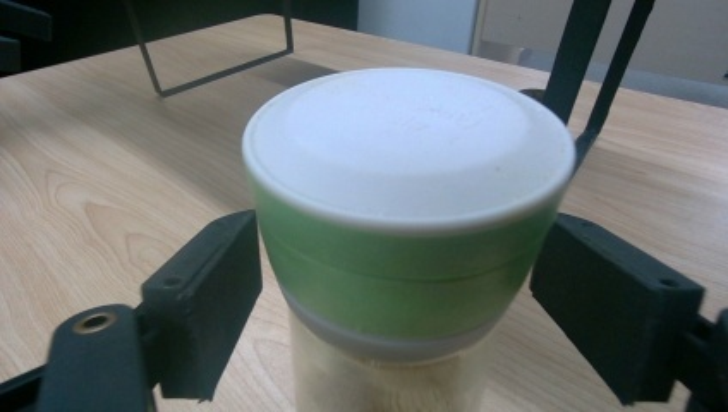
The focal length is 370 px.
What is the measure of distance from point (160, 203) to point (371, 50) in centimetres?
39.2

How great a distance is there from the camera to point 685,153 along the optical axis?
0.330m

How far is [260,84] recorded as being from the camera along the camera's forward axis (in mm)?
449

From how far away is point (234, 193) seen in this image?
0.940ft

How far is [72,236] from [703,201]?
0.449 meters

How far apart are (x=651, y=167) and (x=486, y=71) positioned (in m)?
0.245

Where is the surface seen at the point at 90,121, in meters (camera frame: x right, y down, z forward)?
(-0.277, -0.086, 0.376)

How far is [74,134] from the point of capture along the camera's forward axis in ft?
1.157

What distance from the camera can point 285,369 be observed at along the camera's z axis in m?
0.177

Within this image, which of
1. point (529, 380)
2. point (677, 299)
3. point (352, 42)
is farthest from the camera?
point (352, 42)

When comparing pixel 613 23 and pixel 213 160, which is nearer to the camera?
pixel 213 160

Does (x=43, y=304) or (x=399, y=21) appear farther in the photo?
(x=399, y=21)

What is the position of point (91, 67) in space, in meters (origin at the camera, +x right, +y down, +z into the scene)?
(-0.363, -0.185, 0.495)

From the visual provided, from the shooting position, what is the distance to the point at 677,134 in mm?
355

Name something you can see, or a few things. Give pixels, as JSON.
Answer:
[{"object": "jar", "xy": [404, 172]}]

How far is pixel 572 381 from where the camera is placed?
17.4 cm

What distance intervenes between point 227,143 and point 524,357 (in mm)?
292

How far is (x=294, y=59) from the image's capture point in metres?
0.521
